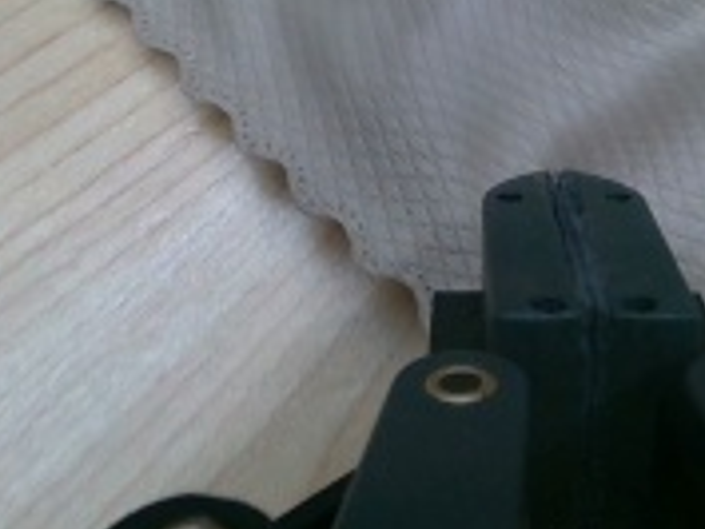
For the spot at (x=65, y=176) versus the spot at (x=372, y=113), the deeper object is the spot at (x=65, y=176).
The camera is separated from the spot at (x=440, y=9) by 4.9 in.
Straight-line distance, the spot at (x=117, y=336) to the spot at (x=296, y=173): 1.5 in.
